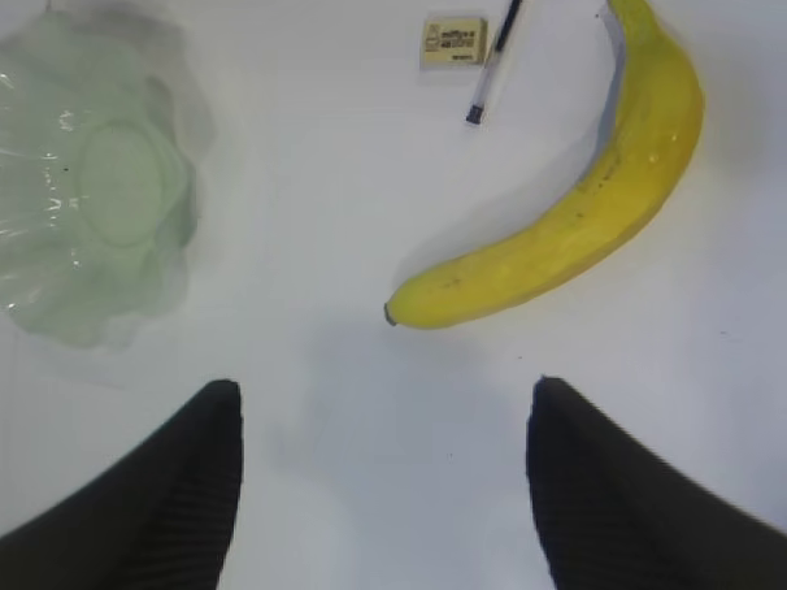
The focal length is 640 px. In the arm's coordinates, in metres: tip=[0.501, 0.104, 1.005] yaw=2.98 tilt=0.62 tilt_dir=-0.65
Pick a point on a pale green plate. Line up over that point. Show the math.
Pale green plate: at (8, 265)
Where the gripper would land: (628, 288)
Error right in the image ≈ -0.415 m
Error up in the image ≈ -0.008 m (measured parallel to the ground, though from here the point appears above the landing spot)
Image right, in the arm's axes = (cos(yaw), sin(yaw)) = (cos(2.98), sin(2.98)) = (-0.987, 0.161)
Image up, in the arm's axes = (-sin(yaw), cos(yaw)) = (-0.161, -0.987)
Move = error right × image right + error up × image up = -0.415 × (-0.987, 0.161) + (-0.008) × (-0.161, -0.987) = (0.411, -0.059) m
New position = tip + move = (0.501, 0.104) + (0.411, -0.059) = (0.912, 0.045) m
Length of the move = √(0.411² + (-0.059)²) = 0.415 m
Lined up to begin with (within 0.02 m)? 0.415 ≥ 0.02, so no
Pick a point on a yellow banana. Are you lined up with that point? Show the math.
Yellow banana: at (579, 200)
Where the gripper would land: (628, 288)
Error right in the image ≈ -0.014 m
Error up in the image ≈ 0.042 m
Image right, in the arm's axes = (cos(yaw), sin(yaw)) = (cos(2.98), sin(2.98)) = (-0.987, 0.161)
Image up, in the arm's axes = (-sin(yaw), cos(yaw)) = (-0.161, -0.987)
Move = error right × image right + error up × image up = -0.014 × (-0.987, 0.161) + 0.042 × (-0.161, -0.987) = (0.007, -0.044) m
New position = tip + move = (0.501, 0.104) + (0.007, -0.044) = (0.508, 0.060) m
Length of the move = √(0.007² + (-0.044)²) = 0.045 m
Lined up (within 0.02 m)? 0.045 ≥ 0.02, so no
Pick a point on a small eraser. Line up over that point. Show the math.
Small eraser: at (452, 43)
Where the gripper would land: (628, 288)
Error right in the image ≈ -0.086 m
Error up in the image ≈ 0.122 m
Image right, in the arm's axes = (cos(yaw), sin(yaw)) = (cos(2.98), sin(2.98)) = (-0.987, 0.161)
Image up, in the arm's axes = (-sin(yaw), cos(yaw)) = (-0.161, -0.987)
Move = error right × image right + error up × image up = -0.086 × (-0.987, 0.161) + 0.122 × (-0.161, -0.987) = (0.065, -0.134) m
New position = tip + move = (0.501, 0.104) + (0.065, -0.134) = (0.566, -0.030) m
Length of the move = √(0.065² + (-0.134)²) = 0.149 m
Lined up to begin with (within 0.02 m)? 0.149 ≥ 0.02, so no
